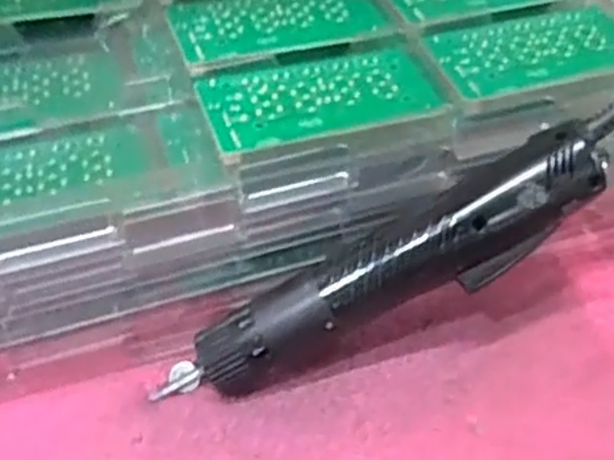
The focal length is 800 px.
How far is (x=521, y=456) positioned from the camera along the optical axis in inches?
13.50

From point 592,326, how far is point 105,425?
9.32 inches

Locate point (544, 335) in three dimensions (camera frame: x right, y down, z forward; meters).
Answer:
(0.119, 0.053, 0.388)

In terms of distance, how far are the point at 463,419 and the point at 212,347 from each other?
11.9 centimetres

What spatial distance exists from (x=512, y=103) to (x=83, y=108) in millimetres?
207

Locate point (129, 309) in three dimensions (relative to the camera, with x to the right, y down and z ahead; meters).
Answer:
(-0.081, 0.037, 0.379)

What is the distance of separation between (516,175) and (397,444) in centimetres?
13.1

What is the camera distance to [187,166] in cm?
36.8

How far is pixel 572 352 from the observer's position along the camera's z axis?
1.243ft

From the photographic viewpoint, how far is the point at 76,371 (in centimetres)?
38.5

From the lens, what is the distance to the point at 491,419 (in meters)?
0.357

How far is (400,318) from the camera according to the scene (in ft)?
1.313

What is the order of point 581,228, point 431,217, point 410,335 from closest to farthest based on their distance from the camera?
point 431,217
point 410,335
point 581,228

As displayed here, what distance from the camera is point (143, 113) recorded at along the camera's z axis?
40.0 centimetres

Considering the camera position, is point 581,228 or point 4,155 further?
point 581,228

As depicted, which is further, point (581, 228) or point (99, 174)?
point (581, 228)

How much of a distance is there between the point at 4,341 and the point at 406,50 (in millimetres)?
236

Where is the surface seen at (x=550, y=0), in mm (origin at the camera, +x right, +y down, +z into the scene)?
(133, -125, 434)

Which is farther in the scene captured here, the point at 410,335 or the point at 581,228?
the point at 581,228

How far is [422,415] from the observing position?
0.362 metres

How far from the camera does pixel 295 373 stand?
38.0cm

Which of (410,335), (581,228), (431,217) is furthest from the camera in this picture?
(581,228)

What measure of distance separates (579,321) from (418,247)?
0.352 ft
